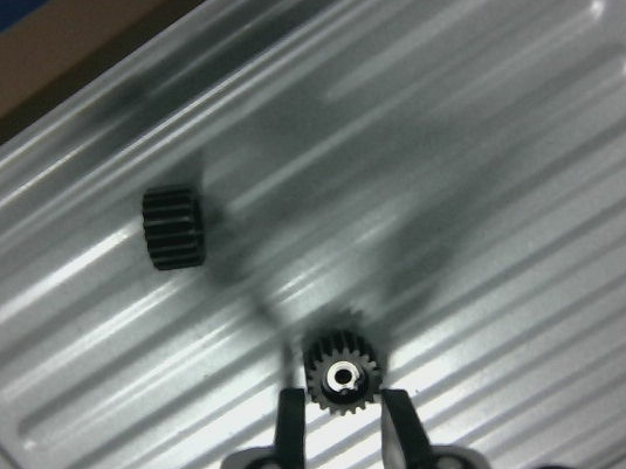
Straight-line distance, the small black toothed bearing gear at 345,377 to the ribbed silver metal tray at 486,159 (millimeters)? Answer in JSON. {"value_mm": 73}
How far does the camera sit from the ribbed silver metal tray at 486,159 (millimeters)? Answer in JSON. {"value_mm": 153}
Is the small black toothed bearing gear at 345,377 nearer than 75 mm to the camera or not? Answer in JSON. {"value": false}
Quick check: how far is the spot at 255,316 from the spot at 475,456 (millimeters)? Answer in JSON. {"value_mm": 69}
